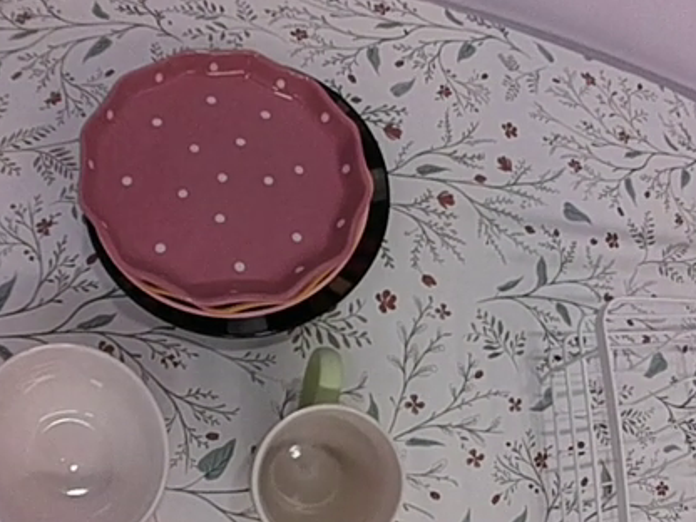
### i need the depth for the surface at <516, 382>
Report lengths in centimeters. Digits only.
42.6

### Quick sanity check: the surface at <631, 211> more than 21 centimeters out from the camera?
Yep

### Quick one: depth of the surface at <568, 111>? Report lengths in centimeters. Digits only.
53.8

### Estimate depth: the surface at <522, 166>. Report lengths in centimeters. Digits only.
49.8

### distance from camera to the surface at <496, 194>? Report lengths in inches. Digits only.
18.9

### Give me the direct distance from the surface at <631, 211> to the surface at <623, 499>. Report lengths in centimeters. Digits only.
27.8

